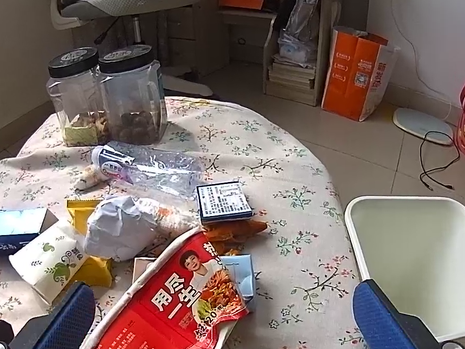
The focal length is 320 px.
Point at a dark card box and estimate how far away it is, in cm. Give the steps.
Pixel: (226, 200)
Endpoints: (198, 205), (247, 199)
Apparent span = √((247 − 198)² + (205 − 199)²) = 49 px
True span ≈ 5.8 cm
Depth = focal length × true span / apparent span = 320 × 5.8 / 49 = 37.9 cm
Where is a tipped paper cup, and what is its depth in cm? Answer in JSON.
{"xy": [48, 265], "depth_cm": 28.4}
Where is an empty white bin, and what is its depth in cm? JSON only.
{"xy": [430, 267], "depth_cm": 46.3}
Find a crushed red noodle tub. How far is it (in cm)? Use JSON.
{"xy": [175, 314], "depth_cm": 25.0}
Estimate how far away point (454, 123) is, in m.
1.136
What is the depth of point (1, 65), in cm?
95.1
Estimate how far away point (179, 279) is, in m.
0.259
